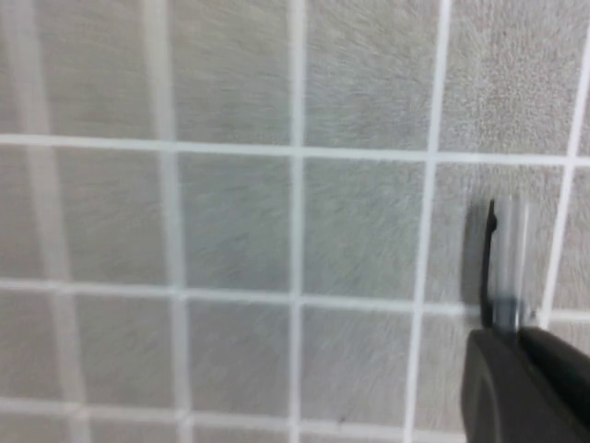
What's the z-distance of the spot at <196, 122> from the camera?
7.8 inches
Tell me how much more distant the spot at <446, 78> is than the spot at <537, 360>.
3.6 inches
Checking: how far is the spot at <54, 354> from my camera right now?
8.6 inches
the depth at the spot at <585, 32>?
7.2 inches
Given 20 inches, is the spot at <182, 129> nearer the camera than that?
Yes
